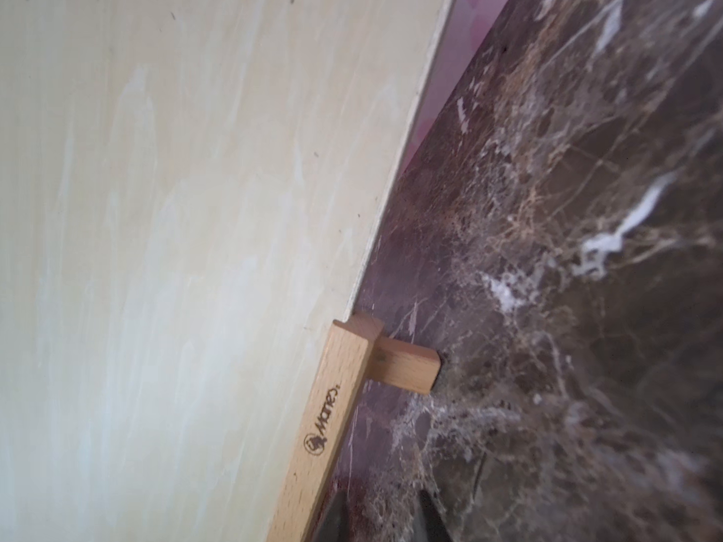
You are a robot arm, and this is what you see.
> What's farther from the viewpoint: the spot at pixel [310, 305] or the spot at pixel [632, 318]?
The spot at pixel [310, 305].
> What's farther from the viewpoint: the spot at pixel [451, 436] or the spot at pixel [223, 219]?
The spot at pixel [451, 436].
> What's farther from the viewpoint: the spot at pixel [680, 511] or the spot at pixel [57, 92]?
The spot at pixel [57, 92].
